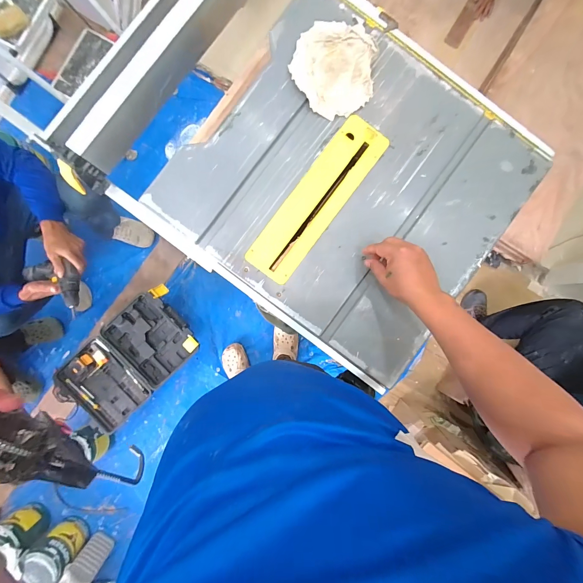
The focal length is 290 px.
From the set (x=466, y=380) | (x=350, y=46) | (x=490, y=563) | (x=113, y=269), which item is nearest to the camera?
(x=490, y=563)

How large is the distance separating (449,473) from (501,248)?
58.21 inches

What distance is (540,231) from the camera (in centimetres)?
126.9

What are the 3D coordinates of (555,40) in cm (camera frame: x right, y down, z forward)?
(121.1, -115.3, 132.7)

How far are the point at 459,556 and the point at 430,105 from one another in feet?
2.195

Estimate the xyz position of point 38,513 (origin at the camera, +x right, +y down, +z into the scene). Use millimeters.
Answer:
(-1155, 1012, 1320)

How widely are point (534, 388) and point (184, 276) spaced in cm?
132.9

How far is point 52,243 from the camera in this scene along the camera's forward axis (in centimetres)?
84.1

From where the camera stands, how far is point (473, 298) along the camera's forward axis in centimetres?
137.9

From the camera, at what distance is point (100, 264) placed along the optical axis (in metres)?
1.340

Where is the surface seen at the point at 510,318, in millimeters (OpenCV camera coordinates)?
(871, 107, 1152)

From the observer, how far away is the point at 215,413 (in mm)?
335

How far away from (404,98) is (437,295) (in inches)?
15.74

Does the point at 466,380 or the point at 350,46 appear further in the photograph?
the point at 350,46

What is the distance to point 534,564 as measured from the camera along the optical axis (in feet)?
0.444

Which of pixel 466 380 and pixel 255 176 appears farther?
pixel 255 176

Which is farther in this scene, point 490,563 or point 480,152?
point 480,152

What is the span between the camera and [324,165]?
0.562m

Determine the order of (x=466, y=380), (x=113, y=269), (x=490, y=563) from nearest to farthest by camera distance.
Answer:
1. (x=490, y=563)
2. (x=466, y=380)
3. (x=113, y=269)

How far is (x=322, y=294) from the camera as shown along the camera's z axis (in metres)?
0.561

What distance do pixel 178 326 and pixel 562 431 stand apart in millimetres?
1152

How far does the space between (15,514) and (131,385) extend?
83.0 centimetres

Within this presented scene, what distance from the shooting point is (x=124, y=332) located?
1.174 metres
